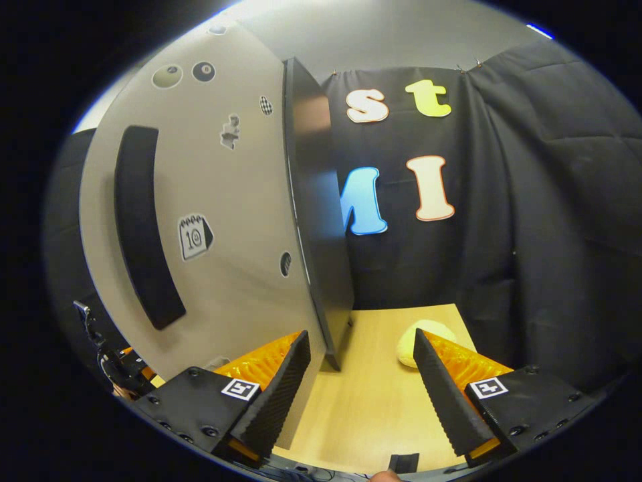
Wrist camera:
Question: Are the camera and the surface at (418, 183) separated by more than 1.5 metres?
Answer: Nope

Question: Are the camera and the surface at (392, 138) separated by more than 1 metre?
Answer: Nope

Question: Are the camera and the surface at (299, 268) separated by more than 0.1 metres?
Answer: Yep

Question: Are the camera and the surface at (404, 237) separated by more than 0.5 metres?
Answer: Yep

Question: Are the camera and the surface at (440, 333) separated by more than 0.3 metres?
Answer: Yep

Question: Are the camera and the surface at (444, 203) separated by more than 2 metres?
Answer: Nope

